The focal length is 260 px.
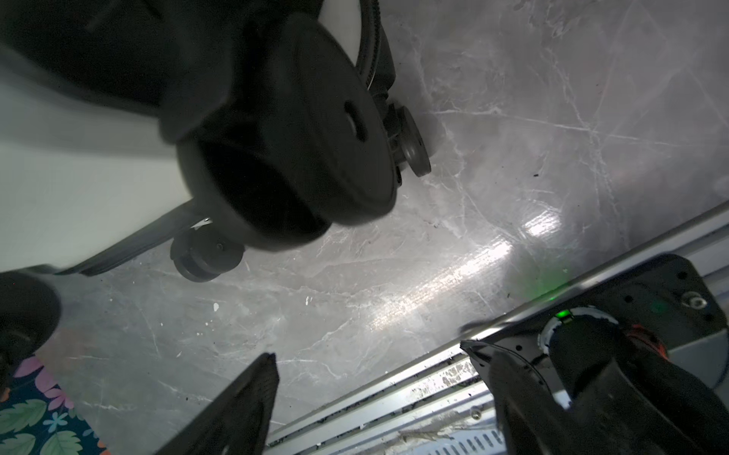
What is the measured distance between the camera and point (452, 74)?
0.225 m

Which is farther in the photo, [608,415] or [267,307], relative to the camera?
[267,307]

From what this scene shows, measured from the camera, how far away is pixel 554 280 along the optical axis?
0.242 metres

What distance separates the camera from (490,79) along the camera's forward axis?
0.219 metres

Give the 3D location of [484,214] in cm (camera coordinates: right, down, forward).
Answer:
(9.9, -0.5, 24.4)

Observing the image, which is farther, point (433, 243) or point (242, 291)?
point (242, 291)

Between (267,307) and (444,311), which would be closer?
(444,311)

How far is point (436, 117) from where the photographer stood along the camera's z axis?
23.6cm

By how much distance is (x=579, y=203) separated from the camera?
0.732 ft

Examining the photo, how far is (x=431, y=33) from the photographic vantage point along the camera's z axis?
0.730ft

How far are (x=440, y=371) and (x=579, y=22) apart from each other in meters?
0.332

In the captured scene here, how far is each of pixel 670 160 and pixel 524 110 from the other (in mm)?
117

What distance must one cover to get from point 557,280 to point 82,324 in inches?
28.45

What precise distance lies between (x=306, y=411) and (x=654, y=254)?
1.412 feet

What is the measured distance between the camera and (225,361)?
0.375 m

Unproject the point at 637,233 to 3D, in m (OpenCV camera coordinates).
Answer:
(0.219, 0.012, 0.218)

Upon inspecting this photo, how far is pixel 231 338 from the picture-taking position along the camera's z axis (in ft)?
1.186

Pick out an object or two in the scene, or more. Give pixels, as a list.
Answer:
- spinner wheel (207,256)
- zipper band (130,243)
